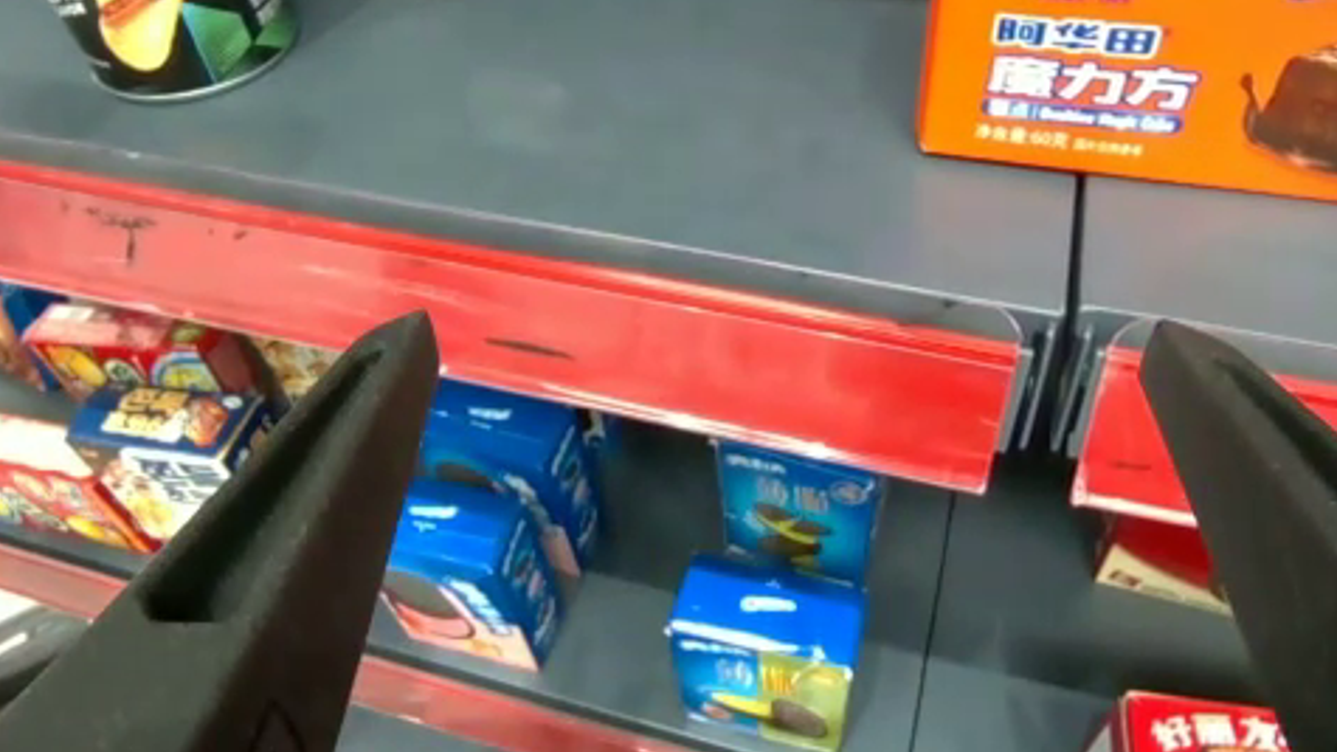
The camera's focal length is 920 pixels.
Question: Would the dark blue cracker box at (769,623) turn out narrow enough for fingers spreading to 6 cm? Yes or no?
Answer: no

Question: Given that the red box at (105,347) won't move, must the dark blue cracker box at (769,623) go left or right to reach it?
Answer: left

Question: Down or up in the picture: which way must the red box at (105,347) go to end up at the dark blue cracker box at (769,623)?
Answer: down

